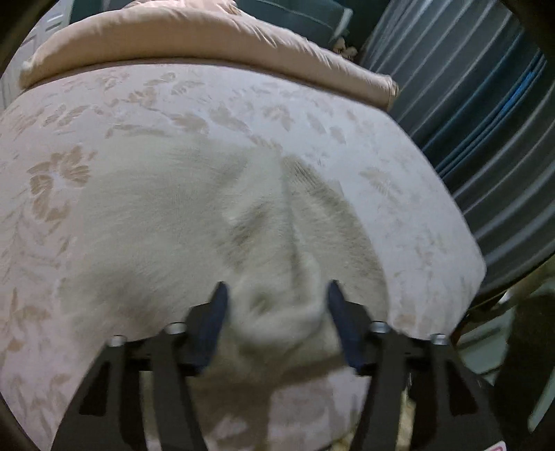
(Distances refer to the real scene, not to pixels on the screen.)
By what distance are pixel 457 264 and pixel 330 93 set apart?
75.3 cm

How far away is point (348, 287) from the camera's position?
0.22m

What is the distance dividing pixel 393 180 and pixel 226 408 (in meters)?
0.56

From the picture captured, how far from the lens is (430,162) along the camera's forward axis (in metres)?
1.11

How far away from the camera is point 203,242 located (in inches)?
8.04

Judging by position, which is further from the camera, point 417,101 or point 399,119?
point 399,119

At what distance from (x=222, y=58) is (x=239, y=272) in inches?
28.28

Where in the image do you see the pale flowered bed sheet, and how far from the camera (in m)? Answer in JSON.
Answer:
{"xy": [399, 215], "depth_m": 0.399}

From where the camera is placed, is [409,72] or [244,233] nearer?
[244,233]

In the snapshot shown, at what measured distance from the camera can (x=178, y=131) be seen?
0.28 meters

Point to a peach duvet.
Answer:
(208, 38)

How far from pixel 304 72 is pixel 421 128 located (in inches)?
39.55

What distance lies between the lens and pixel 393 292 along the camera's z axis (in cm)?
28.1

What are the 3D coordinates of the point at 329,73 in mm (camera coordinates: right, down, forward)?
(209, -650, 678)

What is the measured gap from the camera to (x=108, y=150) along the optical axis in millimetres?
218

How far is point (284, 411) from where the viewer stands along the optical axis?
0.493 feet

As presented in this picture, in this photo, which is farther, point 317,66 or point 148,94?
point 317,66

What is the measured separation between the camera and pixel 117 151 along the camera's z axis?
0.22m

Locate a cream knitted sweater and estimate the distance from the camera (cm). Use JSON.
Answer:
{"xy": [173, 215], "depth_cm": 20.6}

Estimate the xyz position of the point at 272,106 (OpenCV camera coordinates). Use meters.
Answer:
(-0.015, -0.298, 0.443)
